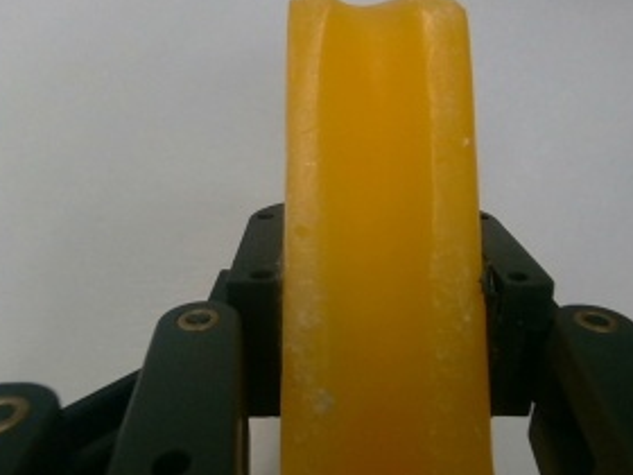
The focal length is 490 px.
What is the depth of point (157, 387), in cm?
6.2
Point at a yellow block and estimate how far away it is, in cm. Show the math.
Position in the image: (385, 408)
Endpoints: (283, 260), (480, 260)
Span in the image = 480 − 283 = 197 px
True span ≈ 3.2 cm
Distance from the camera = focal length × true span / span in the image = 490 × 3.2 / 197 = 8.0 cm
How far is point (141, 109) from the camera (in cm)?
18.1
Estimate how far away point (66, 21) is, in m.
0.188
